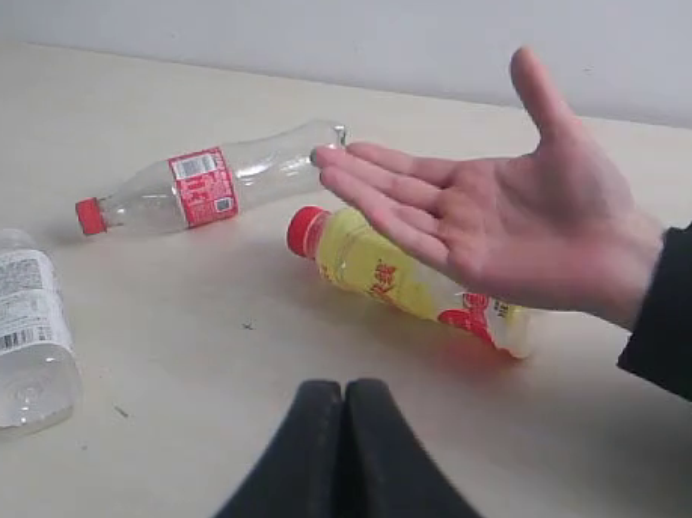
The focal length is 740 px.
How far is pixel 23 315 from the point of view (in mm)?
497

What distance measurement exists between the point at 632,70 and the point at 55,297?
0.555m

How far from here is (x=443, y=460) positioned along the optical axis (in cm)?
45.9

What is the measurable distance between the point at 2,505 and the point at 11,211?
0.338 m

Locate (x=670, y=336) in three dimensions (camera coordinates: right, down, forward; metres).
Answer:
(0.148, 0.035, 0.345)

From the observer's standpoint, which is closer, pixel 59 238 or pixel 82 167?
pixel 59 238

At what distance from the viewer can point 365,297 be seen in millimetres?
574

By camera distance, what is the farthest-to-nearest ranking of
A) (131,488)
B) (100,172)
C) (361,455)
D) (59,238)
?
(100,172)
(59,238)
(131,488)
(361,455)

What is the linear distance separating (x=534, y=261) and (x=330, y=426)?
0.956 ft

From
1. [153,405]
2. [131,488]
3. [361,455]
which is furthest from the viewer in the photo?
[153,405]

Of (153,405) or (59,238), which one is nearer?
(153,405)

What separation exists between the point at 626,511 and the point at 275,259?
12.67 inches

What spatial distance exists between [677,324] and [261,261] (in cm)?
35.7

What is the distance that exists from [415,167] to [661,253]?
0.459ft

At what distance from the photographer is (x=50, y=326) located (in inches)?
19.45

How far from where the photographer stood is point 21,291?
0.517 metres

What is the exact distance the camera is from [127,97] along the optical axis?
881 millimetres

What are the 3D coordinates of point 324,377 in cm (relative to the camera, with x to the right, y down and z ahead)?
(-1.5, 8.2, 51.7)

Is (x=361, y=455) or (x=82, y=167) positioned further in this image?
(x=82, y=167)

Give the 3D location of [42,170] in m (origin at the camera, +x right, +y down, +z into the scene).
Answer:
(-0.313, -0.091, 0.766)

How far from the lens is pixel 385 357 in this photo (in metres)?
0.525

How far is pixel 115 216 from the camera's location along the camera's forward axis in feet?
2.108

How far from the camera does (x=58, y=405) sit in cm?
50.3
